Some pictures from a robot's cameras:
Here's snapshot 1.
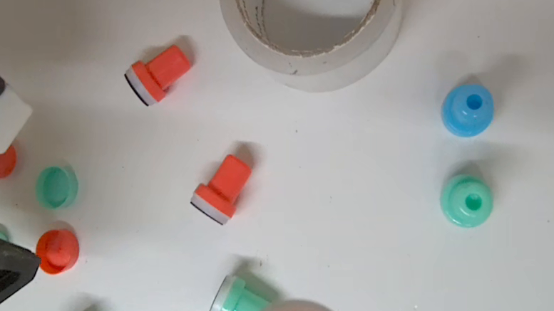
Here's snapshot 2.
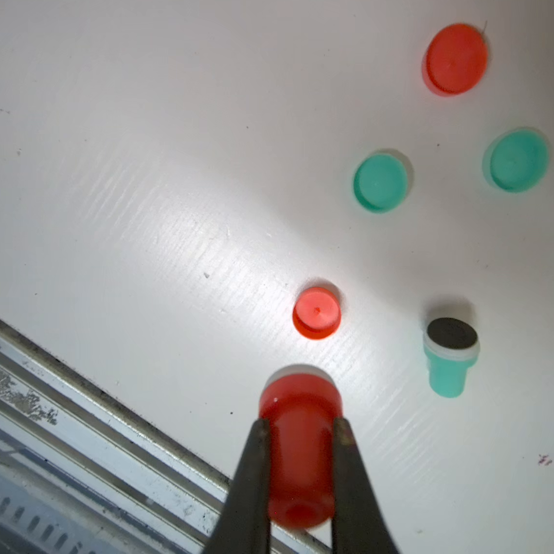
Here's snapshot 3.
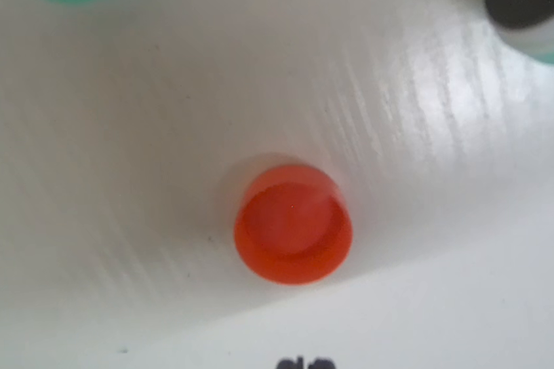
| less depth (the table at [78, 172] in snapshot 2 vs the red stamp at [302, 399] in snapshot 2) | the red stamp |
